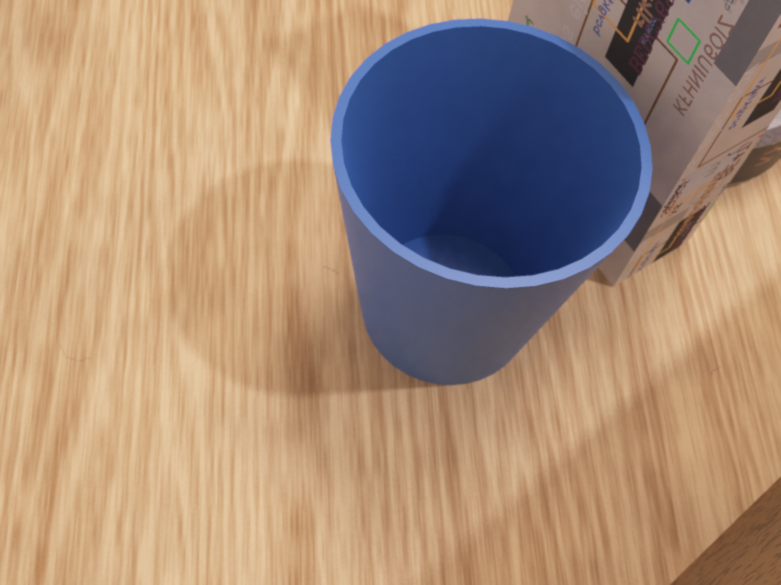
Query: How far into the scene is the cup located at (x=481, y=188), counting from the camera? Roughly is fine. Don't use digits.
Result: three hundred fifty-one millimetres
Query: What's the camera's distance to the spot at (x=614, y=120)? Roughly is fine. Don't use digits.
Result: two hundred eighty-nine millimetres
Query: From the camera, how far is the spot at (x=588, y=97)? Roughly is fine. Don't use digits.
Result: two hundred ninety-five millimetres
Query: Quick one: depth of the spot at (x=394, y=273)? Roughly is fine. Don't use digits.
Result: two hundred sixty-nine millimetres
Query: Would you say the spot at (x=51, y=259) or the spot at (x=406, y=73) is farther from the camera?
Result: the spot at (x=51, y=259)
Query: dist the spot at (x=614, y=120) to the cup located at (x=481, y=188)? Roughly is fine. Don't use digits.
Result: seventy-two millimetres
